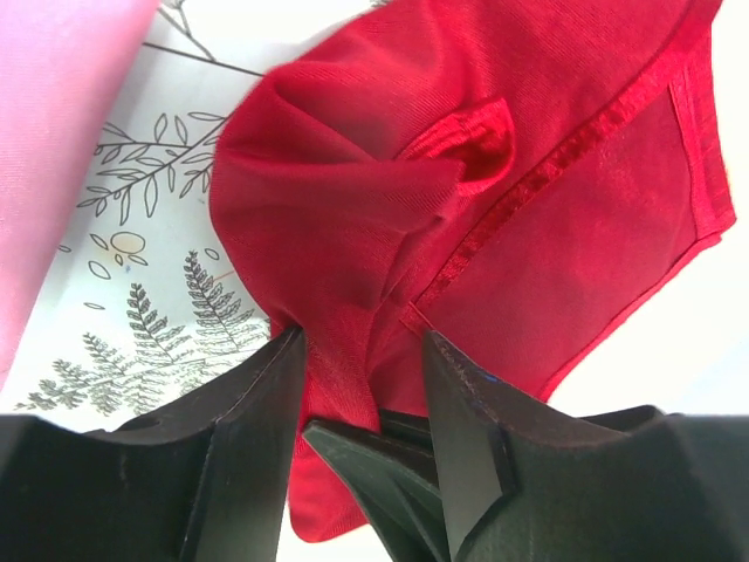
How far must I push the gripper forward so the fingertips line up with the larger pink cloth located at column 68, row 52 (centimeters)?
approx. 0.8cm
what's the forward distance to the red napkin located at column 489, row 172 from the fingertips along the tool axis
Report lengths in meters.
approx. 0.024m
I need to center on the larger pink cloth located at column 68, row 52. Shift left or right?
left
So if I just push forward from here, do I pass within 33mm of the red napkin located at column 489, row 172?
nope
